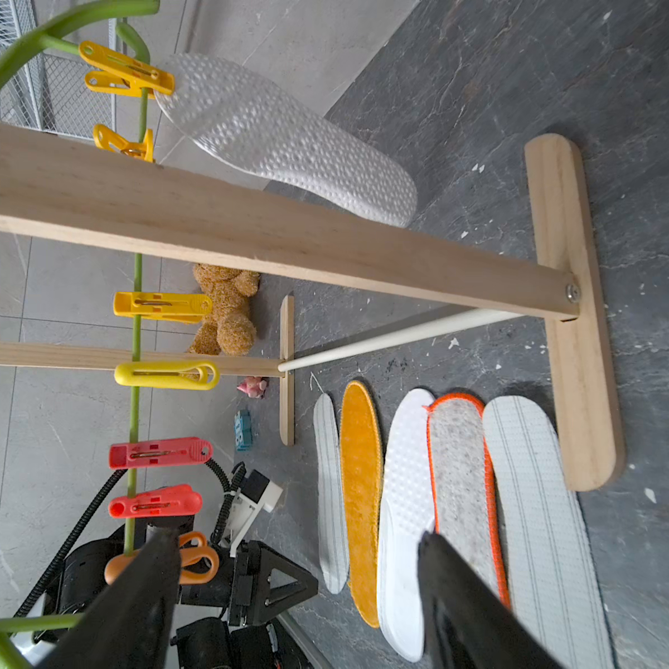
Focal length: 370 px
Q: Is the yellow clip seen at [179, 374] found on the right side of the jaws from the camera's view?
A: no
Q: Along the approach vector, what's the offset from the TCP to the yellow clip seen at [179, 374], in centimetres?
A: 12.8 cm
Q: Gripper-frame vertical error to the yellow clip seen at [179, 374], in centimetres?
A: down 3.3 cm
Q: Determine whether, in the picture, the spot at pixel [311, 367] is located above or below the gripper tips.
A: above
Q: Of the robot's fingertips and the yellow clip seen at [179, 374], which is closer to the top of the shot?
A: the yellow clip seen at [179, 374]
